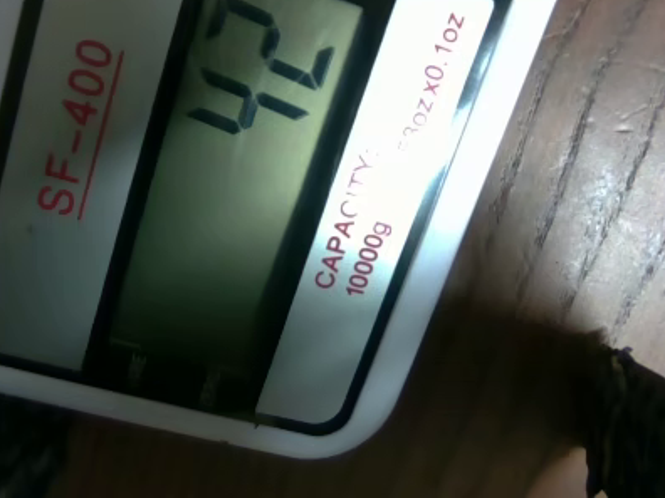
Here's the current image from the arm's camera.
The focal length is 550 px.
Required end-effector translation to the scale at 153,98 (centimeters)? Roughly is fine.
left 2 / up 5 / back 0

